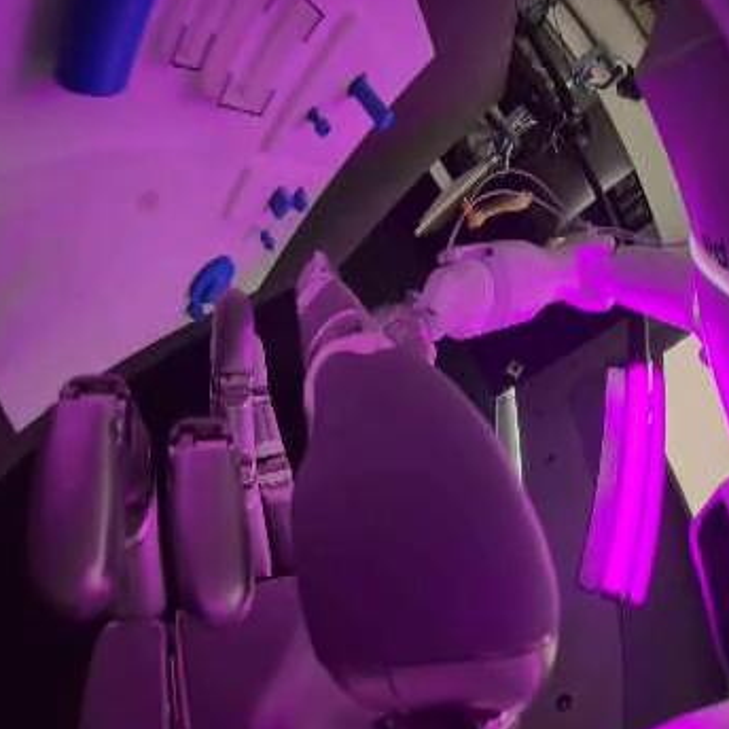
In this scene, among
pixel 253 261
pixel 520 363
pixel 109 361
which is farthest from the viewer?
pixel 520 363

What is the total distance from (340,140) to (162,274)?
219 millimetres

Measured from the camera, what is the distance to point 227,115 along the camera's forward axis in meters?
0.153

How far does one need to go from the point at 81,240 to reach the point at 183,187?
0.079 metres

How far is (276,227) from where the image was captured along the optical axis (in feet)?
1.120

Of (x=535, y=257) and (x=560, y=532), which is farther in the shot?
(x=560, y=532)

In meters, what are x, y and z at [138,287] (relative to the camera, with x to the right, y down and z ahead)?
(-0.197, -0.062, 0.199)

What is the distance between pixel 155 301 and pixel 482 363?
10.326 ft

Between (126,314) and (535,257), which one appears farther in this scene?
(535,257)

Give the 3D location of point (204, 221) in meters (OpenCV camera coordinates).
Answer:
(-0.139, -0.108, 0.220)

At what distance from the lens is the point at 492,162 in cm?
139.2

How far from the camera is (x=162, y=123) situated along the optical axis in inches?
4.62

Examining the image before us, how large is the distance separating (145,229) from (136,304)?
0.079 m

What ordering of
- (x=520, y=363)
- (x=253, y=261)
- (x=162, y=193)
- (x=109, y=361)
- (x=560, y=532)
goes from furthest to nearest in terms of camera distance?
(x=520, y=363) > (x=560, y=532) > (x=253, y=261) > (x=109, y=361) > (x=162, y=193)

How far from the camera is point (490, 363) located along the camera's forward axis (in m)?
2.957

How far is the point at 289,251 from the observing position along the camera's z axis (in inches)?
17.95

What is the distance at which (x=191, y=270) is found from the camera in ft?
0.848

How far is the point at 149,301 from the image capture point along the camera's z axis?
0.752 feet

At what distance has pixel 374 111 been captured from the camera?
213 millimetres

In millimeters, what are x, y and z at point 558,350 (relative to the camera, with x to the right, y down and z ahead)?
(1960, -156, 2556)

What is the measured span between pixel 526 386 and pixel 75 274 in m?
3.278

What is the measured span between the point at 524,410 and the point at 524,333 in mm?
598

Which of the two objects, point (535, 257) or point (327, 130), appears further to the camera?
point (535, 257)
